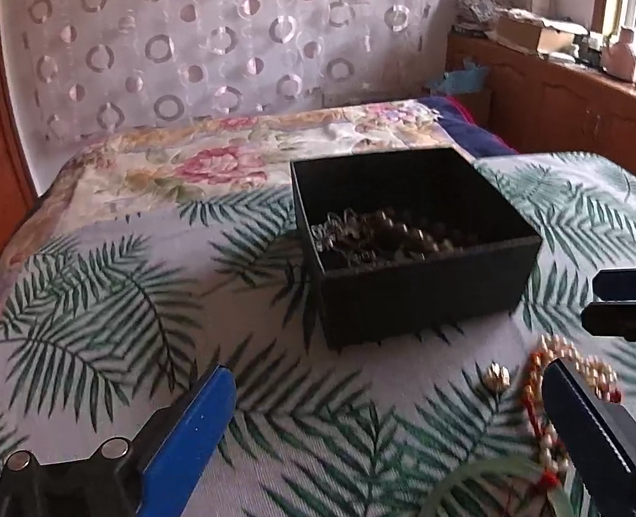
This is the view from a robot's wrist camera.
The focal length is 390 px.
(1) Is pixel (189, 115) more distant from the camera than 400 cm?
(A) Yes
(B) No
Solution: B
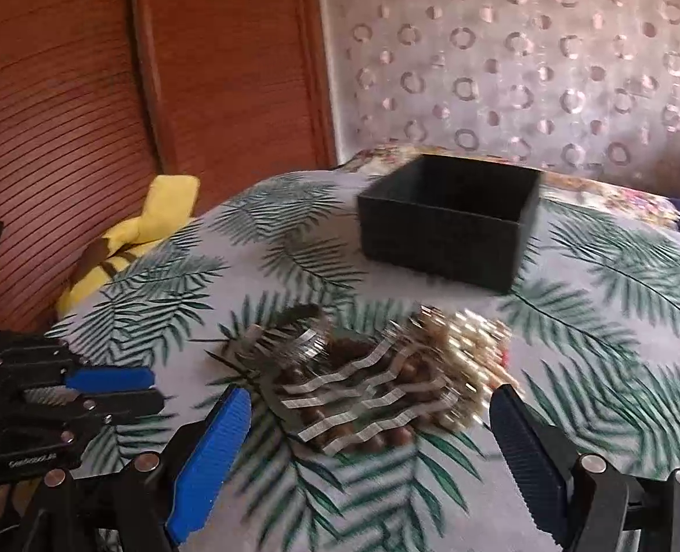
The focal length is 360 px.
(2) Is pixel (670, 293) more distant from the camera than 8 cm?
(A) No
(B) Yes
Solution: B
